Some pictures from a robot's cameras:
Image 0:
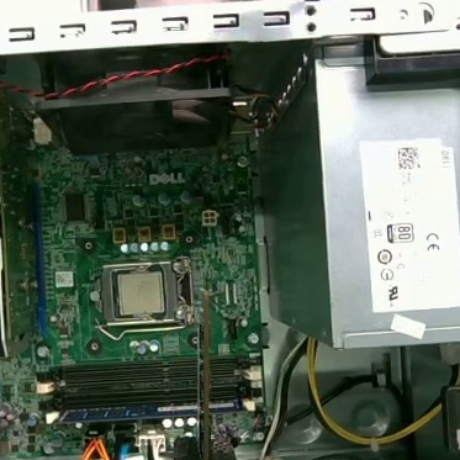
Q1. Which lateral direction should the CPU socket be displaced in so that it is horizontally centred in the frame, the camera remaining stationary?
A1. Right

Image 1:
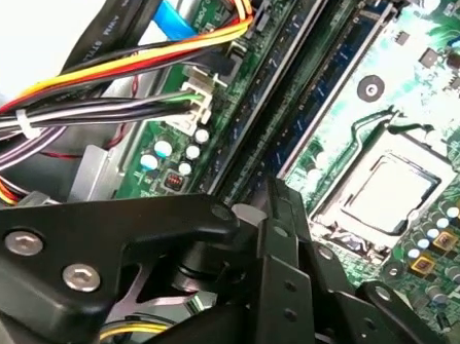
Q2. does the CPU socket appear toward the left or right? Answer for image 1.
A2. Right

